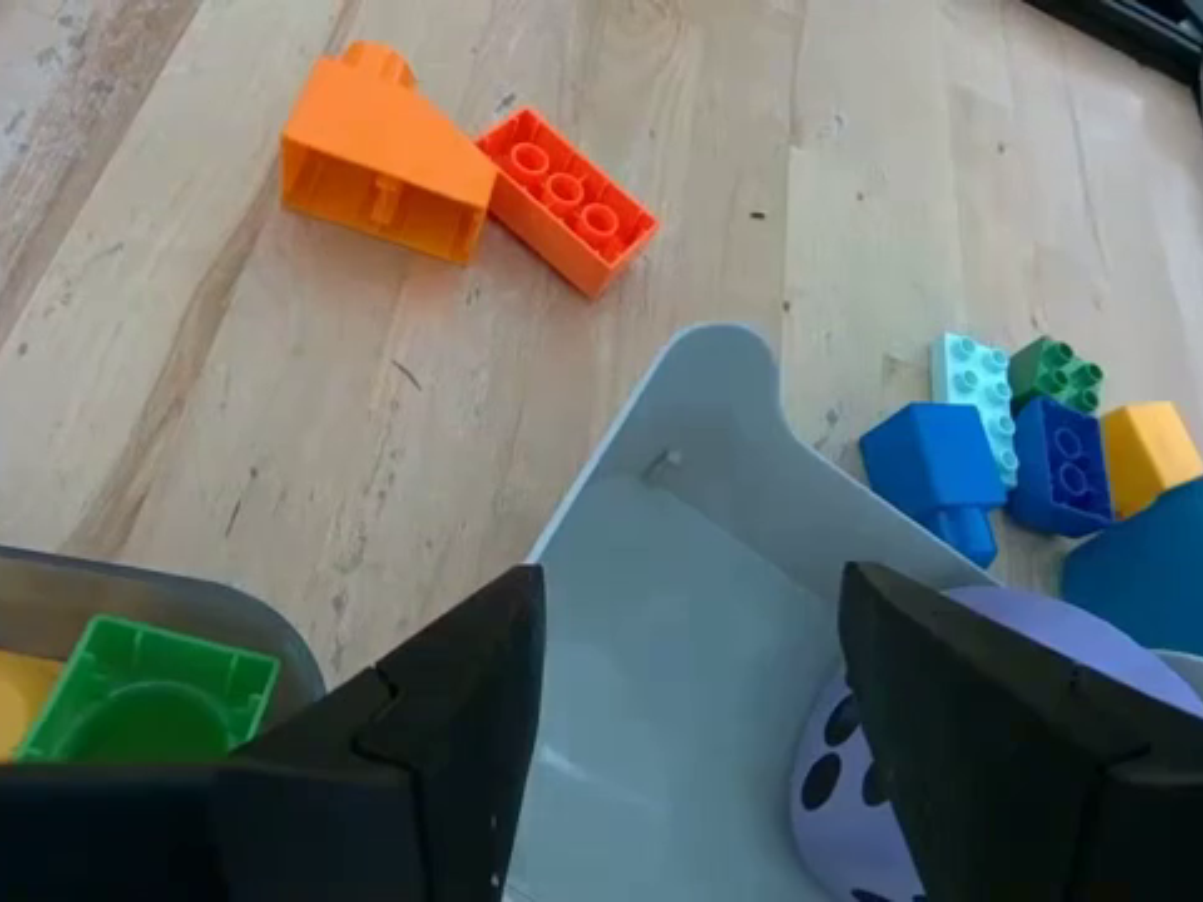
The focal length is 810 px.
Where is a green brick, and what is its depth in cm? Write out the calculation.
Pixel: (1051, 374)
Edge pixels: (1008, 374), (1101, 374)
Span in the image = 1101 - 1008 = 93 px
Actual span ~ 4.0 cm
Depth = focal length * actual span / span in the image = 810 * 4.0 / 93 = 34.8 cm
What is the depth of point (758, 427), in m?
0.225
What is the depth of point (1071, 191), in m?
0.433
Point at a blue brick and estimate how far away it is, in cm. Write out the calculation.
Pixel: (923, 449)
Edge pixels: (882, 421), (1001, 504)
Span in the image = sqrt((1001 - 882)**2 + (504 - 421)**2) = 145 px
Actual span ~ 4.9 cm
Depth = focal length * actual span / span in the image = 810 * 4.9 / 145 = 27.4 cm
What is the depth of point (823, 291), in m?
0.333
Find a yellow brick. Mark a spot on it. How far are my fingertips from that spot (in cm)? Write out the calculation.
Where the fingertips would meet: pixel (691, 593), depth ~ 10.9 cm
Yellow brick: pixel (1151, 454), depth ~ 31.8 cm
Ahead = object depth - fingertip depth = 31.8 - 10.9 = 20.9 cm
Right of the fingertips ~ 20.3 cm
Down from the fingertips ~ -1.9 cm
Distance = sqrt(ahead**2 + right**2 + down**2) = sqrt(20.9**2 + 20.3**2 + (-1.9)**2) = 29.2 cm
